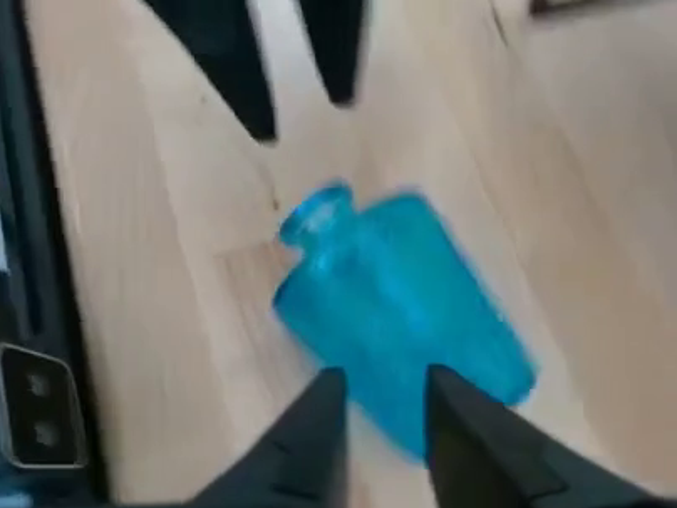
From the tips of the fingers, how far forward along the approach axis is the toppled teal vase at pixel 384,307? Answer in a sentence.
Counting only the direction the gripper points, the toppled teal vase at pixel 384,307 is ahead of the jaw tips by 65 mm.
